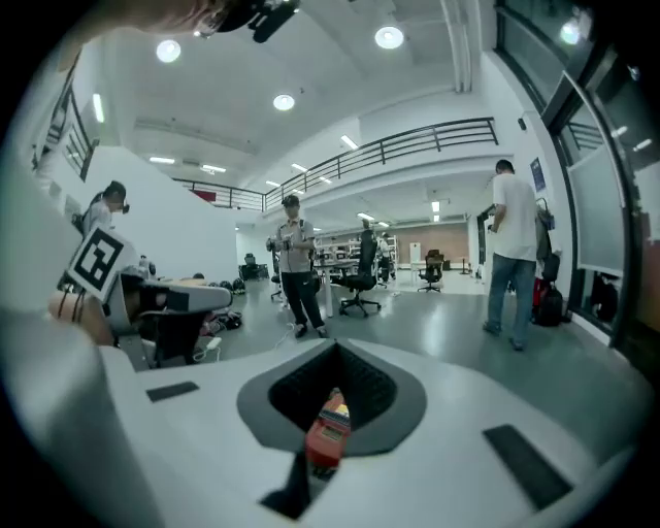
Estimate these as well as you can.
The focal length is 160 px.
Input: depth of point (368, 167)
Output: Roughly 3.44 meters
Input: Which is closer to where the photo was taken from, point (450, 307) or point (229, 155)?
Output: Point (450, 307)
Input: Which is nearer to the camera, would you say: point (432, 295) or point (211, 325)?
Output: Point (211, 325)
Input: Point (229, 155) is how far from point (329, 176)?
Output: Roughly 5.42 meters
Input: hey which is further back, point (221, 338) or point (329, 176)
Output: Point (329, 176)
